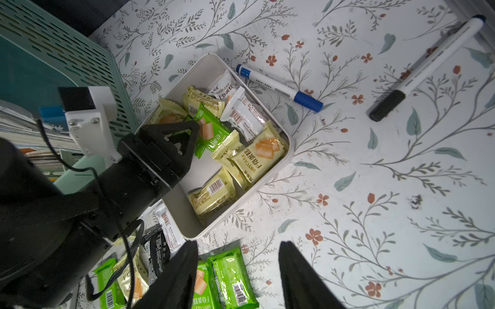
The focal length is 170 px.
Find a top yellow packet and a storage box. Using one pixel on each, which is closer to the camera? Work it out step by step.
Top yellow packet: pixel (255, 160), depth: about 22.8 cm
Storage box: pixel (210, 67), depth: about 27.4 cm
Comparison: 22.8 < 27.4
Closer: top yellow packet
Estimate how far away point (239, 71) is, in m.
0.279
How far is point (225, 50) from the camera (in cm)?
31.0
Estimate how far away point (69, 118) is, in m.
0.154
